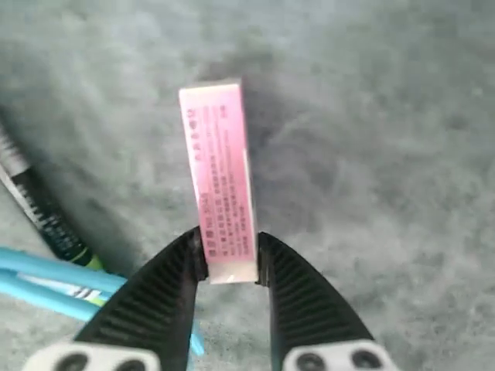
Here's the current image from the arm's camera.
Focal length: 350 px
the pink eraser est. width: 1.8 cm
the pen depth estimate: 13.6 cm
